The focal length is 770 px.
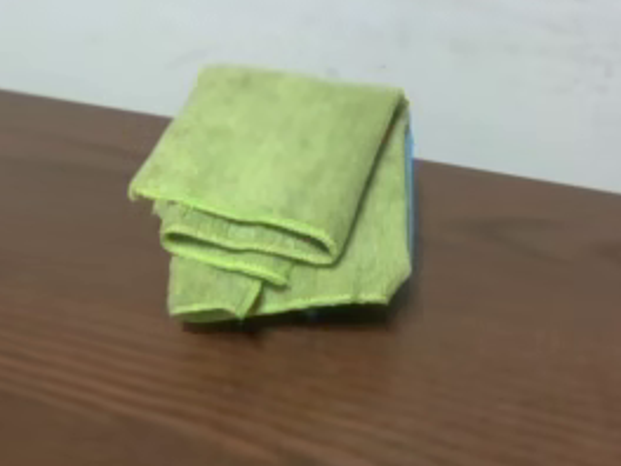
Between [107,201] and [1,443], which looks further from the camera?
[107,201]

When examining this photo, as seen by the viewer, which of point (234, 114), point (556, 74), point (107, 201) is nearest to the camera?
point (234, 114)

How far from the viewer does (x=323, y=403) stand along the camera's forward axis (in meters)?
0.362

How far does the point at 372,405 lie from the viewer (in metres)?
0.362

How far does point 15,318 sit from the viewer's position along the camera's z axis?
412 mm

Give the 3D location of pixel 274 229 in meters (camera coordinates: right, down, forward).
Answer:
(-0.018, -0.001, 0.391)

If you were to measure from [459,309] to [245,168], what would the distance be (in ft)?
0.479

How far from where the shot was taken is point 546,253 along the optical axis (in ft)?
1.660

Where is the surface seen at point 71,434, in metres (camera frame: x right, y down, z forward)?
(-0.105, 0.089, 0.337)

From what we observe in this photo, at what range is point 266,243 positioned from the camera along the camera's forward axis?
389 mm

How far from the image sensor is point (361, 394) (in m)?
0.369

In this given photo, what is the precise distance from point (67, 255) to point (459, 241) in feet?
0.823

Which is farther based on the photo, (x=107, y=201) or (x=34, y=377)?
(x=107, y=201)

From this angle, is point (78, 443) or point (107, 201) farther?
point (107, 201)

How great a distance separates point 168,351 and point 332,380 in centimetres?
8.6

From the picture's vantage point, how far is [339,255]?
1.290ft

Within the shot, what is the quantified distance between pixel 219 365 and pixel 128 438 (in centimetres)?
6.3

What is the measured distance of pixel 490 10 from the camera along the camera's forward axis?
0.606 metres

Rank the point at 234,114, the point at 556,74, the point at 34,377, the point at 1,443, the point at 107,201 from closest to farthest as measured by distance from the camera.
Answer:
the point at 1,443, the point at 34,377, the point at 234,114, the point at 107,201, the point at 556,74

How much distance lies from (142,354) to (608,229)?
1.118 ft

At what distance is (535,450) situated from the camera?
1.110ft

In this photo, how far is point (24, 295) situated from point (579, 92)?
43.6cm

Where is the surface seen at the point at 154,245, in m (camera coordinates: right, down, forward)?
(-0.097, 0.009, 0.484)
